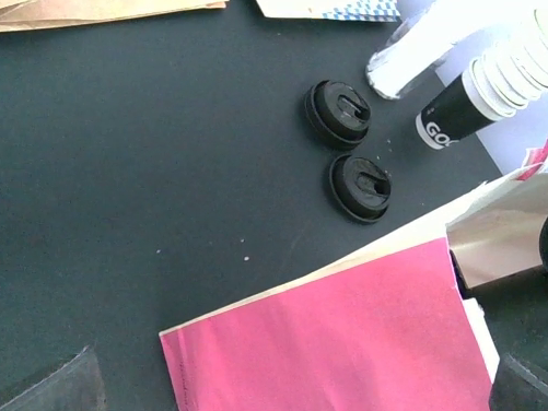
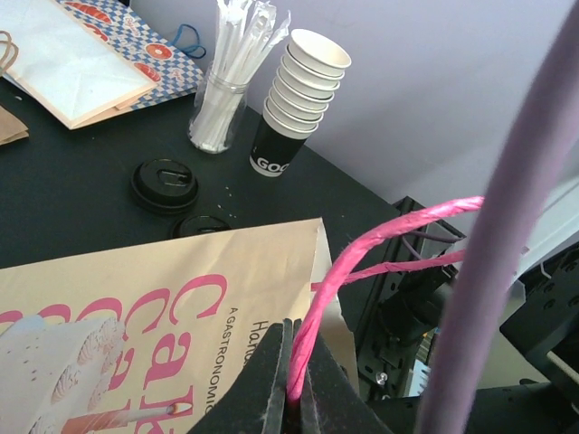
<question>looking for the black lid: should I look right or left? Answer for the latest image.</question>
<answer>left</answer>
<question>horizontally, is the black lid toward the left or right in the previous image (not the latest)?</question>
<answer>right</answer>
